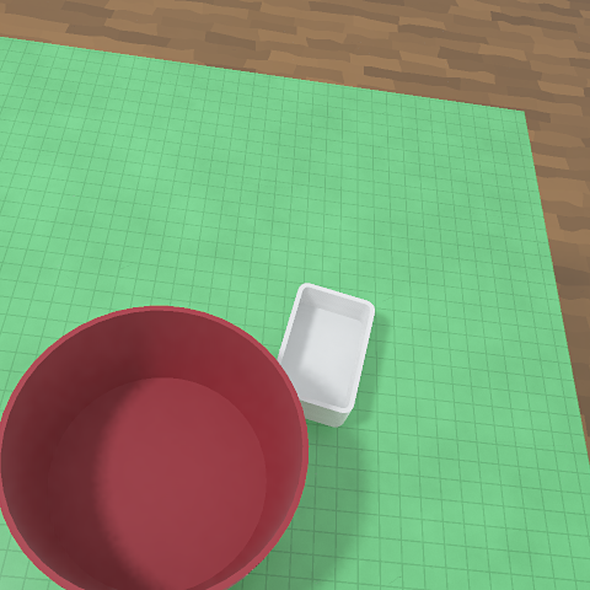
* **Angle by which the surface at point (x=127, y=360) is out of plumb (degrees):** 13 degrees
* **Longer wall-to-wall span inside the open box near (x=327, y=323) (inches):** 4.2 inches
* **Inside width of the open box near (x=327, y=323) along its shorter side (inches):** 2.5 inches
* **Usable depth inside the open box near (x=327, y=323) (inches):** 1.2 inches
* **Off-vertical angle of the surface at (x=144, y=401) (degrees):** 90 degrees
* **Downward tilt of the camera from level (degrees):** 58 degrees
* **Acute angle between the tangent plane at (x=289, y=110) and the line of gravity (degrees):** 90 degrees
